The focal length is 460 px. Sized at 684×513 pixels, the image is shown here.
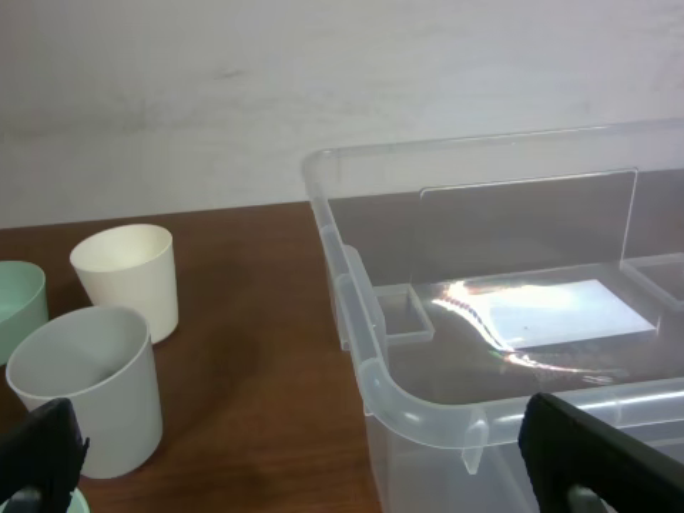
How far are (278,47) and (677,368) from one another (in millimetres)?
479

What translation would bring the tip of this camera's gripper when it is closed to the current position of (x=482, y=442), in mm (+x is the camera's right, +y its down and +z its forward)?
(54, 28, 62)

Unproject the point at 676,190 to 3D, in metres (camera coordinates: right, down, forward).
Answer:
(0.291, -0.058, 0.424)

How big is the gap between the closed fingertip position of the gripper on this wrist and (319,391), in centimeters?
23.9

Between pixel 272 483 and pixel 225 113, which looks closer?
pixel 272 483

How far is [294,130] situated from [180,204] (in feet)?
0.59

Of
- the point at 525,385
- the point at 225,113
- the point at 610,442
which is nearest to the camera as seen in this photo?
the point at 610,442

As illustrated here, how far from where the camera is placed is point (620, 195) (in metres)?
0.42

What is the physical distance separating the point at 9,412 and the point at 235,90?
15.75 inches

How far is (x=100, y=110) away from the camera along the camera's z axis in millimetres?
527

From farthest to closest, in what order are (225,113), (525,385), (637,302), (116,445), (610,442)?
(225,113) → (637,302) → (525,385) → (116,445) → (610,442)

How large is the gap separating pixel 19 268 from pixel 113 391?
250 millimetres

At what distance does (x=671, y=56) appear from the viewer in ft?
1.97

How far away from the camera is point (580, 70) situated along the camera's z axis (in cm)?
59.2

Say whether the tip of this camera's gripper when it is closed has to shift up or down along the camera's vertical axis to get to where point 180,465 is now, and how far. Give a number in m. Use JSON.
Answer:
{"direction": "down", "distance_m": 0.093}

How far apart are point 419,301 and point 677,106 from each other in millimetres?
494

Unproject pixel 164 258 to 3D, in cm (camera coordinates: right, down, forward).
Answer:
(-13.3, 0.2, 33.7)

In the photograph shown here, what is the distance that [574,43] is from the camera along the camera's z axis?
1.886 ft

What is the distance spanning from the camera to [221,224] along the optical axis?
0.56 m

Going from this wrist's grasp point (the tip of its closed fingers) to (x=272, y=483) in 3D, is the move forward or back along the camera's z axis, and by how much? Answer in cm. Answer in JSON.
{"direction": "forward", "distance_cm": 16.9}

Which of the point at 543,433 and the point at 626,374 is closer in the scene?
the point at 543,433

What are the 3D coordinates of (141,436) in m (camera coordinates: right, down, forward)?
(-0.116, 0.105, 0.259)

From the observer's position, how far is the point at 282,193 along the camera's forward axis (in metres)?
0.61

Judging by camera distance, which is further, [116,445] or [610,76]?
[610,76]

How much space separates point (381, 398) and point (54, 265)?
1.544ft

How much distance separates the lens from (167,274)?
0.35 meters

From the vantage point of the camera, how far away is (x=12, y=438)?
7.0cm
